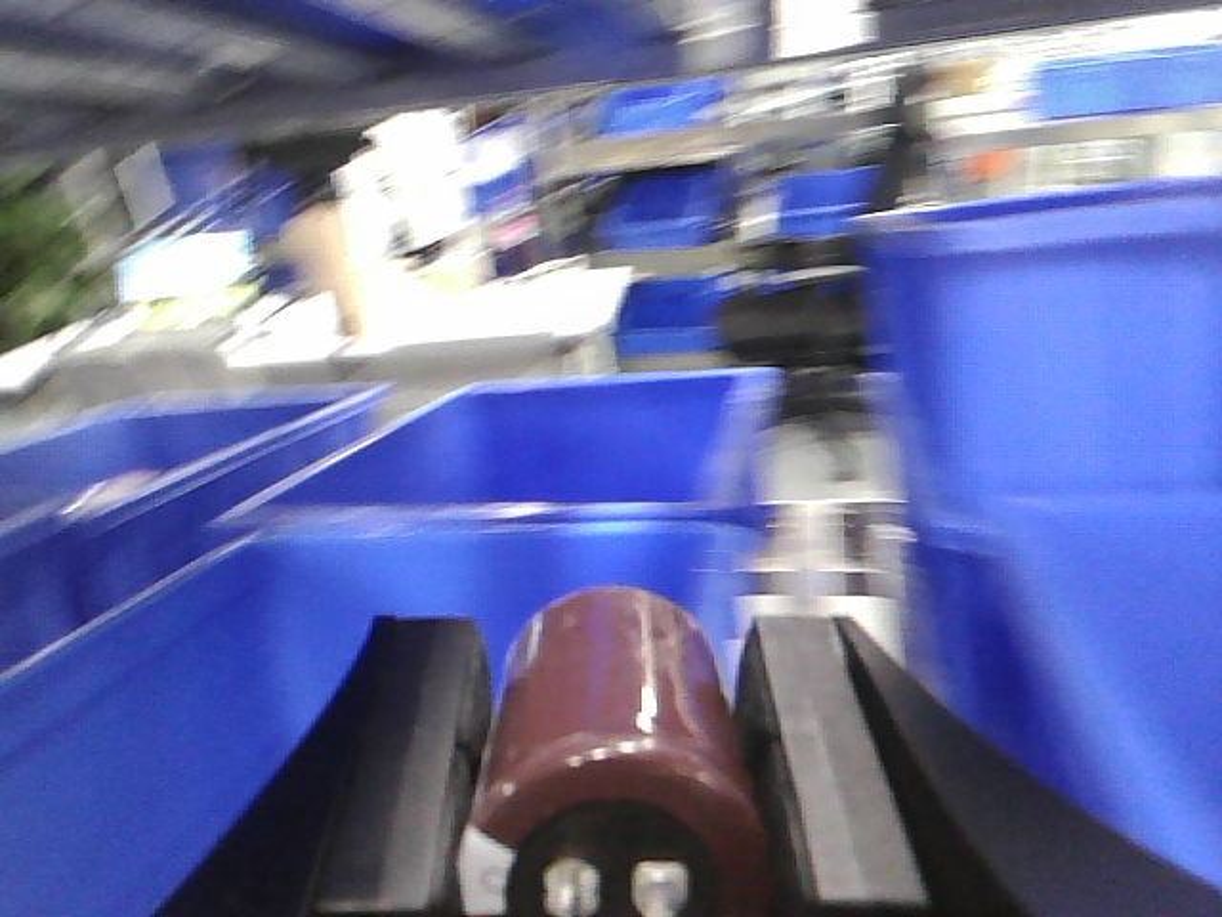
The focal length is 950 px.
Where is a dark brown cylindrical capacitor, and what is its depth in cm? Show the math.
Position in the image: (611, 734)
Opposite edges: (487, 750), (741, 750)
Apparent span = 741 - 487 = 254 px
Real span ≈ 2.7 cm
Depth = focal length · real span / apparent span = 950 · 2.7 / 254 = 10.1 cm
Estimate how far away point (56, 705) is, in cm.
45.8
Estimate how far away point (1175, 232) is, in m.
0.473
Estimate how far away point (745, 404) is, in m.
0.853
